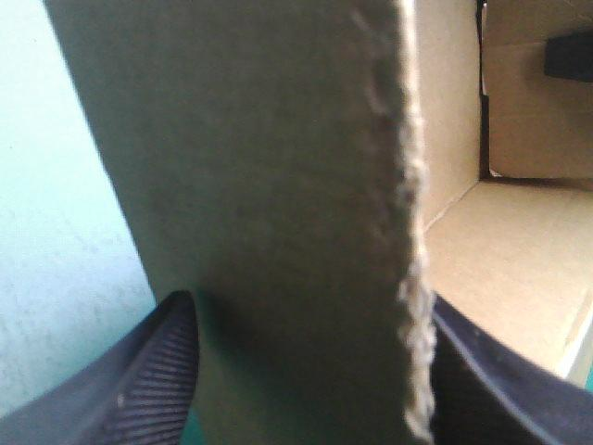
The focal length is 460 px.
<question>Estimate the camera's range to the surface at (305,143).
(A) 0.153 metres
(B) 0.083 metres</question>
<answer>B</answer>
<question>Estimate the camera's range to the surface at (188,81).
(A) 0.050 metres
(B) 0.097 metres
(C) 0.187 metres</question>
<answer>B</answer>
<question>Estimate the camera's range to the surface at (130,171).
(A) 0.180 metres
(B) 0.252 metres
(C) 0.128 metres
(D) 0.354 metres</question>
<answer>C</answer>
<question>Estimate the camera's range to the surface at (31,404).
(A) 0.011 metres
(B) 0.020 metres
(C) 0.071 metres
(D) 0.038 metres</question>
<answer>C</answer>
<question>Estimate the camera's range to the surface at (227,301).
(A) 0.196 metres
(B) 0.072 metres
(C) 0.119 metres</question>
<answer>C</answer>
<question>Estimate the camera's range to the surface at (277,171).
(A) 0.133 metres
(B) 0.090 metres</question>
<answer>B</answer>
